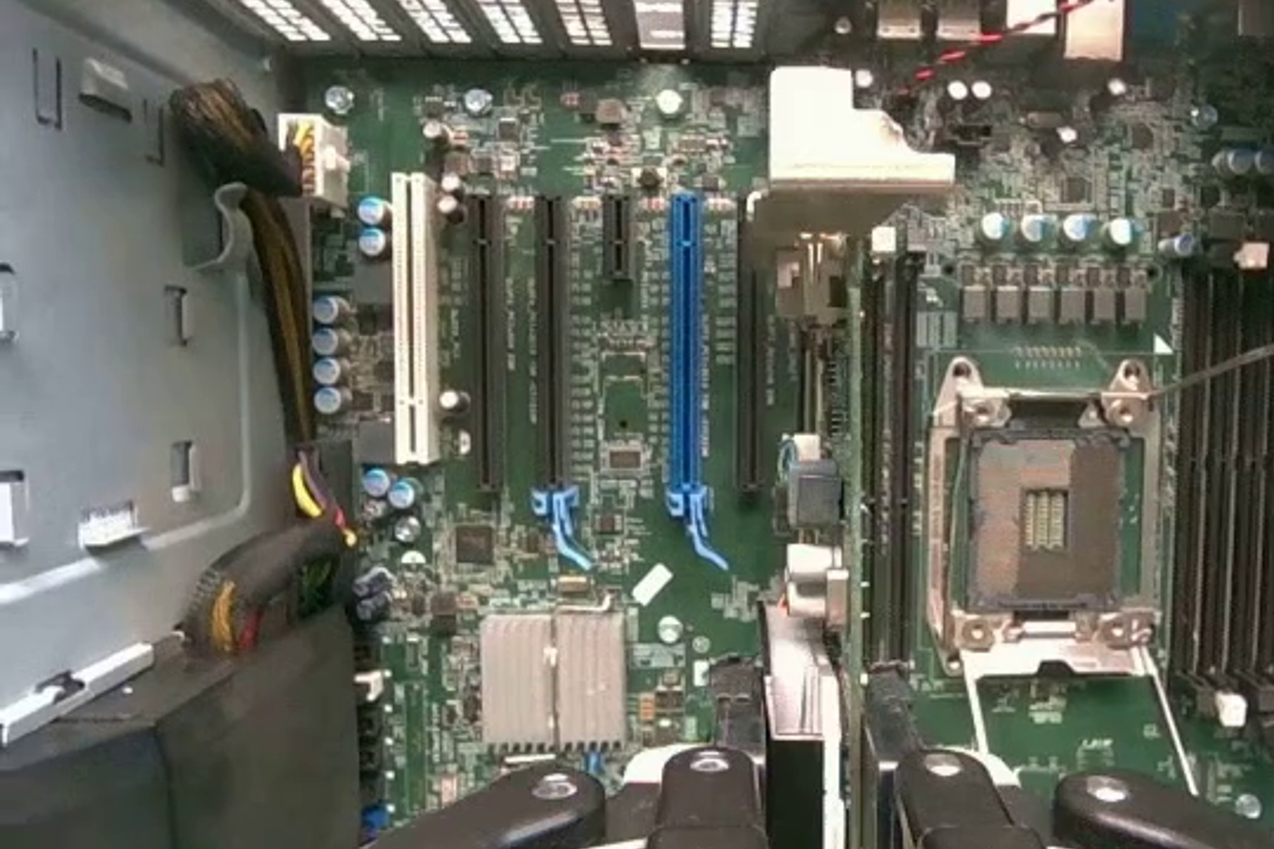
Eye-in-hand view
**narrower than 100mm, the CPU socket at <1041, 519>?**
yes

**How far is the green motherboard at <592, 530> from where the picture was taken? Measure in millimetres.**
approx. 294mm

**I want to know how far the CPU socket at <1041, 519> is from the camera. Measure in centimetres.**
approx. 30.0cm

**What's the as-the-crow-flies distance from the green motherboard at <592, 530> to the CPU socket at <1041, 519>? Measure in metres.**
approx. 0.144m

